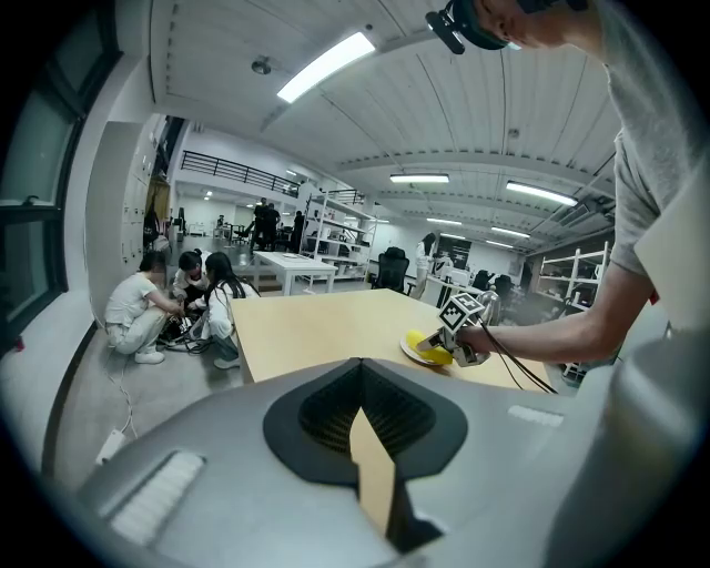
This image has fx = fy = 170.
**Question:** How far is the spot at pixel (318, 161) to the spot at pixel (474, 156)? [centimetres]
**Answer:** Estimated: 294.3cm.

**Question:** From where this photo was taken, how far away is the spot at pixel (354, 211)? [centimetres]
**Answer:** Roughly 375.4cm from the viewpoint.

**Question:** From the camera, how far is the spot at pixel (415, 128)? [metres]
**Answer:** About 1.785m from the camera.

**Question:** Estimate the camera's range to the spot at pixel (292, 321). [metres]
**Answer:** I'd say 0.510m.

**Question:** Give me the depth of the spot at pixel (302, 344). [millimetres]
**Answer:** Roughly 408mm from the viewpoint.

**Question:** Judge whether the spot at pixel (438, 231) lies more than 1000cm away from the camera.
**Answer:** No.

